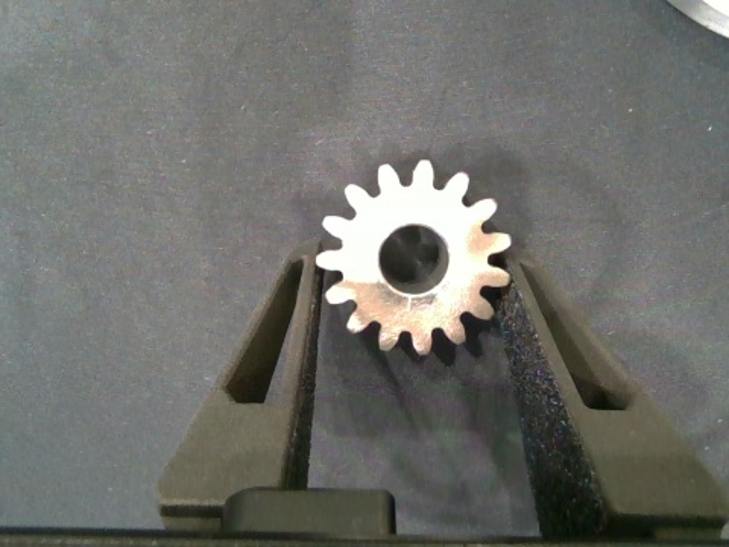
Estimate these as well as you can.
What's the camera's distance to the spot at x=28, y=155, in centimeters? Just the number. 13.1
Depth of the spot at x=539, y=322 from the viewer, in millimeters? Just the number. 94
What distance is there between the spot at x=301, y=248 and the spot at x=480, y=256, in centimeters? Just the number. 4.6
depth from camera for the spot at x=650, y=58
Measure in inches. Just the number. 4.9
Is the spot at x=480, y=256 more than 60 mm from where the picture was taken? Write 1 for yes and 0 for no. 1
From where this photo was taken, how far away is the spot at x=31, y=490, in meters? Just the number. 0.143
